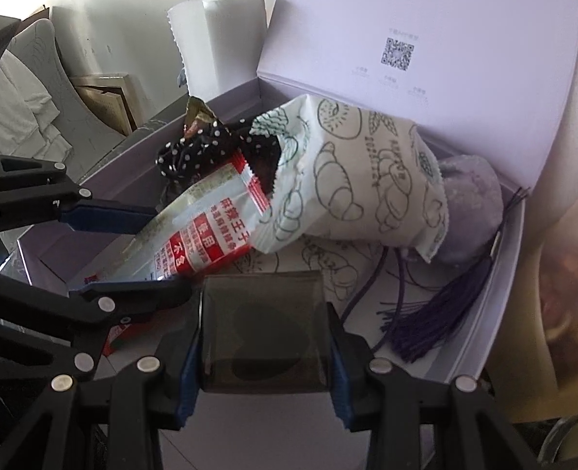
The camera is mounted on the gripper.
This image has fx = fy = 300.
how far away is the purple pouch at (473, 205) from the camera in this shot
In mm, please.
138 mm
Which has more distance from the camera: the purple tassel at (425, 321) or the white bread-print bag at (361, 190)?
the purple tassel
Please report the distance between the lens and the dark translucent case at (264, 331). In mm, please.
94 mm
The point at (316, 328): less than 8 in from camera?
yes
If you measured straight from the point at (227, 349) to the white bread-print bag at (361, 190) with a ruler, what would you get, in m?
0.074 m
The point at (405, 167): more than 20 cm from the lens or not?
no
